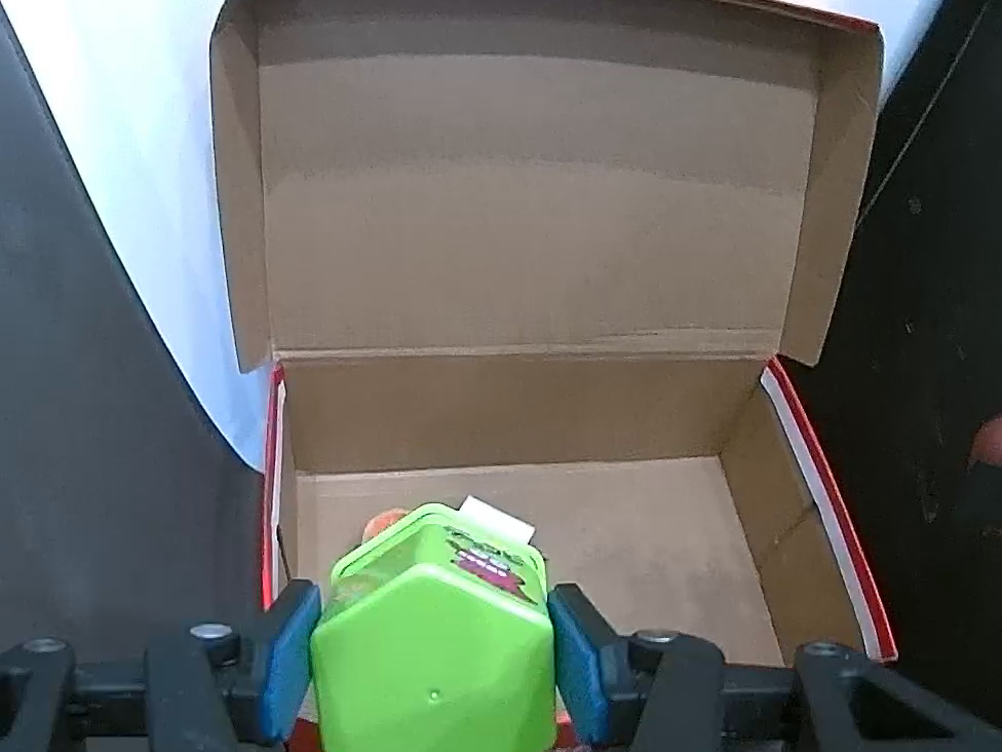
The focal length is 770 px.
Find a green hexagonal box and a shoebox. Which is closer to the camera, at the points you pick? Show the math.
Green hexagonal box: at (434, 632), depth ≈ 12.2 cm
Shoebox: at (532, 220), depth ≈ 37.4 cm
Compare the depths: 12.2 < 37.4
Closer to the camera: green hexagonal box
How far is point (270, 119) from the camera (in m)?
0.338
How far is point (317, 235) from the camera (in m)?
0.378
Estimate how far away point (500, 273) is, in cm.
39.2
